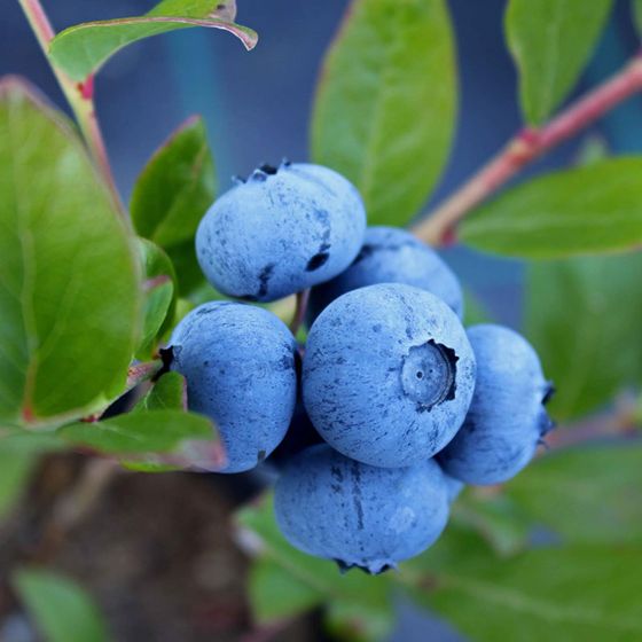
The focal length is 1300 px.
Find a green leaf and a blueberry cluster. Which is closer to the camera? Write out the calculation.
Green leaf: at (177, 197), depth ≈ 13.7 cm
Blueberry cluster: at (350, 369), depth ≈ 10.6 cm
Compare the depths: 10.6 < 13.7
Closer: blueberry cluster
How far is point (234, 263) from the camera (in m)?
0.117
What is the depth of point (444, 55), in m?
0.162
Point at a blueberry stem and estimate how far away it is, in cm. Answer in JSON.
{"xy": [299, 311], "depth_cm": 12.7}
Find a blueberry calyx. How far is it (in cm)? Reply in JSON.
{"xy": [429, 374], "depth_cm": 10.6}
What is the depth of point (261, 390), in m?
0.108
